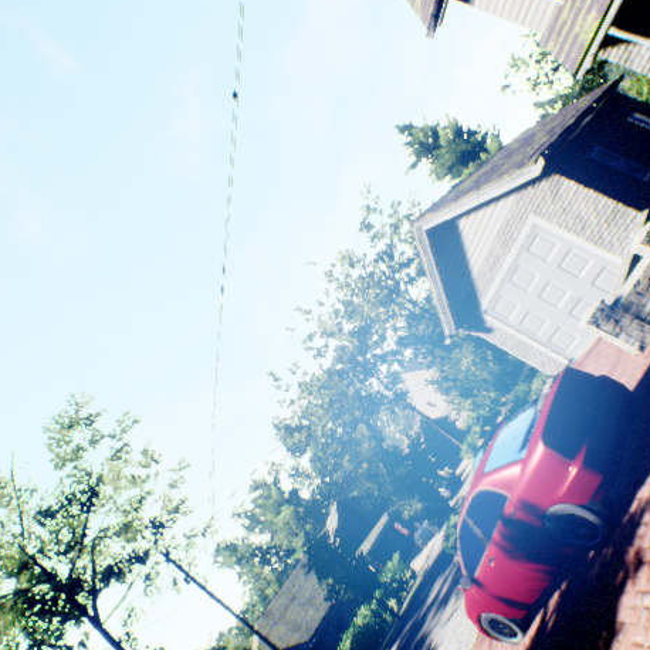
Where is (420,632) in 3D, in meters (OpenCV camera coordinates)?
(3.83, 12.16, 16.84)

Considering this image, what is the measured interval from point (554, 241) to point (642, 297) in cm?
529

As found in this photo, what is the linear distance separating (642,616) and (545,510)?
5.31ft

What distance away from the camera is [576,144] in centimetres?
1228

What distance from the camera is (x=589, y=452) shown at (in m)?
4.55

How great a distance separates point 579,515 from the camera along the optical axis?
4745 millimetres

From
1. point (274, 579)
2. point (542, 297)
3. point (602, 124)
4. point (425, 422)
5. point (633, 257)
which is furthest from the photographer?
point (274, 579)

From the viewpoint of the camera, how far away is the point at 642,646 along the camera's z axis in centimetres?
316

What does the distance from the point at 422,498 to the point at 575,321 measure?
8.55m

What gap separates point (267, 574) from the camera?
7466 cm

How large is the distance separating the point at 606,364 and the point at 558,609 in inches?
253

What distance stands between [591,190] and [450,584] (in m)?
15.1

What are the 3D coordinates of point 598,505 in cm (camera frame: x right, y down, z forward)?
(297, 197, 457)

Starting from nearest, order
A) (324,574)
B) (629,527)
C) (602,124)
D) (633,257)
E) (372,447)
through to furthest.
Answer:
(629,527)
(633,257)
(602,124)
(372,447)
(324,574)

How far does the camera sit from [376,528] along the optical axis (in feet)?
116

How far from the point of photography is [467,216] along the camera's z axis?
488 inches

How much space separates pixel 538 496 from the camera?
4.94 meters

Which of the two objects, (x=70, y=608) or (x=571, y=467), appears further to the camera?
(x=70, y=608)

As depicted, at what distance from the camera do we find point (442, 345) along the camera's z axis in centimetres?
2283

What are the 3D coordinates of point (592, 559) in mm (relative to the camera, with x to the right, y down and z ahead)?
(3124, 2736, 4865)

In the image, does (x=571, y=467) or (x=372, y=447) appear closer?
(x=571, y=467)

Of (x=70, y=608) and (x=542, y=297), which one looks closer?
(x=542, y=297)

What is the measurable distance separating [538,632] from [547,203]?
9.25 m
